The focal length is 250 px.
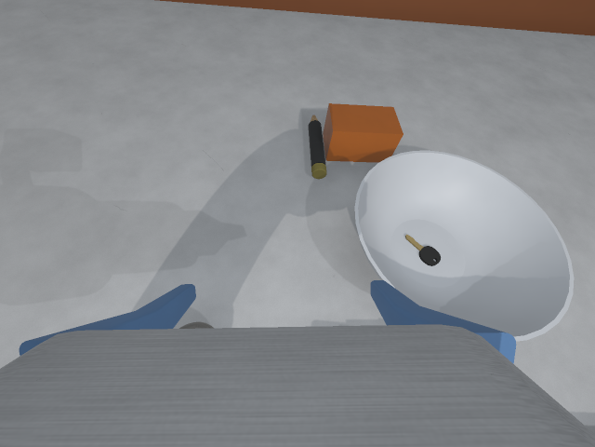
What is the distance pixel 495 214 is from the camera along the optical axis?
10.29 inches

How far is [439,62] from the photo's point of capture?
0.48 m

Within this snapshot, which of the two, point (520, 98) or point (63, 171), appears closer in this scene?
point (63, 171)

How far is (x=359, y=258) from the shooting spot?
0.841 ft

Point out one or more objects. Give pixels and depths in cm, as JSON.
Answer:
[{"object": "bowl", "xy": [472, 239], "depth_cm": 26.9}, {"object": "key", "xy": [426, 252], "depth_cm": 25.8}, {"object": "marker", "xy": [316, 149], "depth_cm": 30.8}, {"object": "block", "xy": [361, 133], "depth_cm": 28.8}]

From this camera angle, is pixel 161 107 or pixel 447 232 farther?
pixel 161 107

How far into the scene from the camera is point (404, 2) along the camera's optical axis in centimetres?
54.2

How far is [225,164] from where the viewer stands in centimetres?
30.8

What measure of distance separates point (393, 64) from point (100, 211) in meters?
0.52

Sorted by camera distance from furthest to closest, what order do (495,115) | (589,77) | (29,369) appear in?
(589,77) → (495,115) → (29,369)

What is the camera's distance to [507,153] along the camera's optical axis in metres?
0.36

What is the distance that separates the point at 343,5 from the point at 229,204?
55.3cm

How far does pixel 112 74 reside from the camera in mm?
382

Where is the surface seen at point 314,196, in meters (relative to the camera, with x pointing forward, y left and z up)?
(0.292, -0.020, 0.031)

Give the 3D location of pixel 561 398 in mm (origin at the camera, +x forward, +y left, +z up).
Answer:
(206, -218, -144)

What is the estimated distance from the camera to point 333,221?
0.910ft

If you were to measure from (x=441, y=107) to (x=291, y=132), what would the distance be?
25.6 centimetres

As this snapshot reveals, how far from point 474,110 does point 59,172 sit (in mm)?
586
